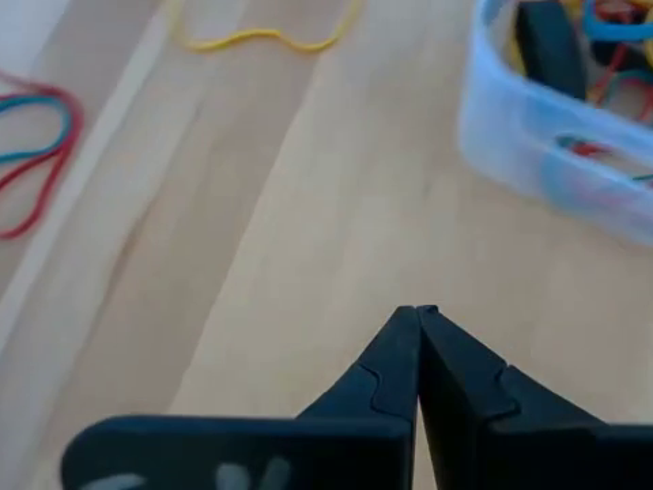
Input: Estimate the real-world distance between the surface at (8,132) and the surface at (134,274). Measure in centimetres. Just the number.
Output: 10.1
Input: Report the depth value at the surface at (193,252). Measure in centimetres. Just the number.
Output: 20.9
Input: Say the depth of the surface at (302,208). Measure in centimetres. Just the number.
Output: 21.0
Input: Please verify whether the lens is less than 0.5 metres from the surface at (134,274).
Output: yes
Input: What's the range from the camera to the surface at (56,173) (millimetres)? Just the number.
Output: 224
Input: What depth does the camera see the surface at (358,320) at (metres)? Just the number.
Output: 0.196
